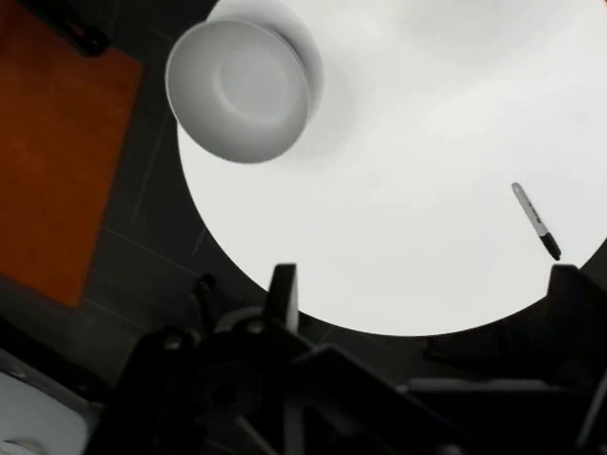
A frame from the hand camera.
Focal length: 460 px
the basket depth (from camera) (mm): Not visible.
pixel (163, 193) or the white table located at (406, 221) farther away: pixel (163, 193)
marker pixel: (537, 219)
